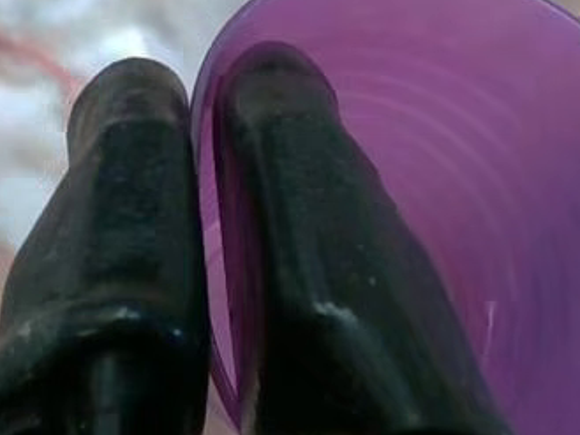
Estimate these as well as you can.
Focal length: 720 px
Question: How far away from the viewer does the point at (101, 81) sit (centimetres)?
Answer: roughly 8.9 centimetres

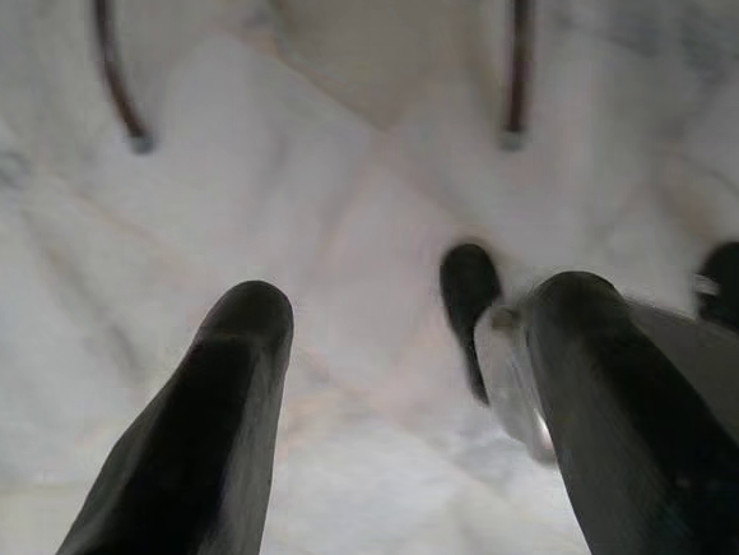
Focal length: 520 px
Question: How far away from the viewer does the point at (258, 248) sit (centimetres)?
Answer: roughly 64.5 centimetres

